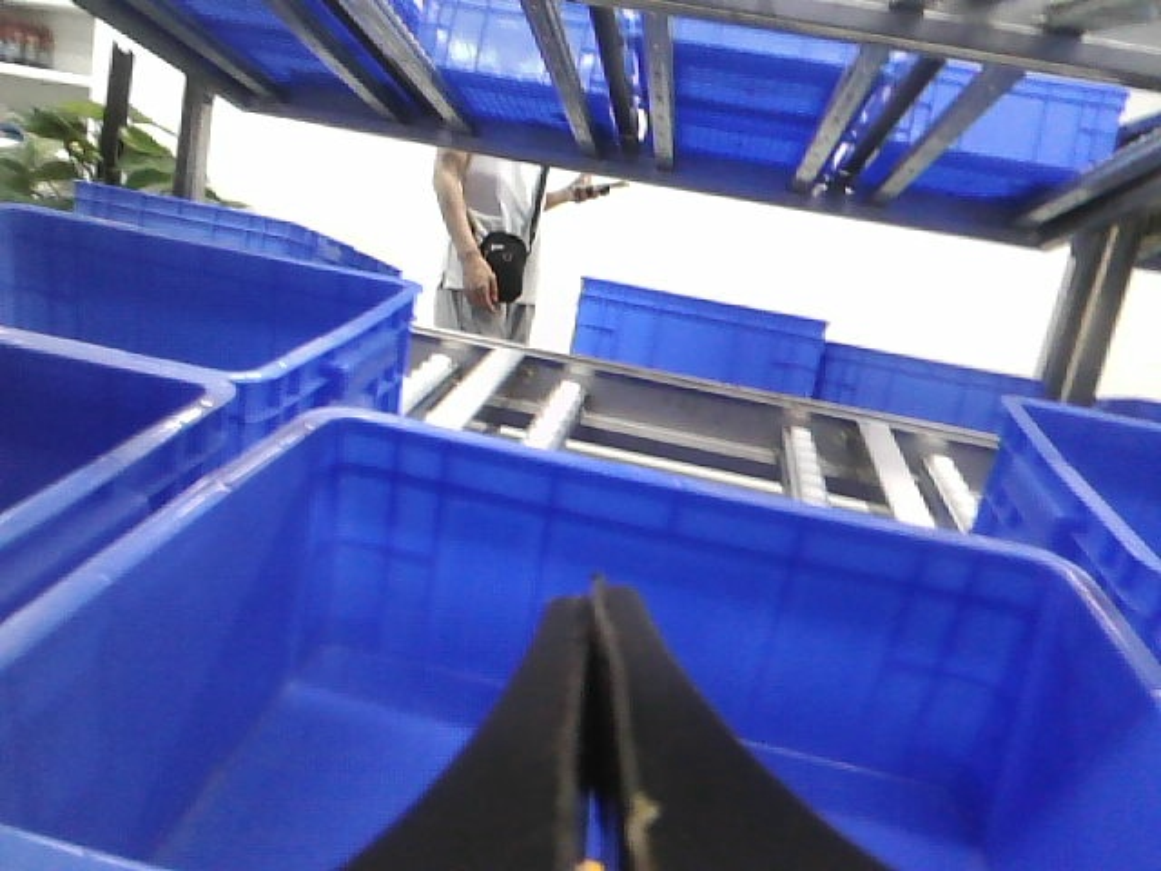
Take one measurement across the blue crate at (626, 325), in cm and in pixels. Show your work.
Real size ≈ 42.6 cm
Edge pixels: (577, 315), (819, 360)
Size in pixels = √((819 − 577)² + (360 − 315)²) = 246 px
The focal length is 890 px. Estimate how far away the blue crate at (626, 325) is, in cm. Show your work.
Depth = focal length × real size / size in pixels = 890 × 42.6 / 246 = 154.1 cm
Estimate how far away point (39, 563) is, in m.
0.369
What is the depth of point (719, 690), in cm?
52.7
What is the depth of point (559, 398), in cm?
112.3
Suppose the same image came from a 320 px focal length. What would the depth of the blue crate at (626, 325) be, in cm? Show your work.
Depth = focal length × real size / size in pixels = 320 × 42.6 / 246 = 55.4 cm
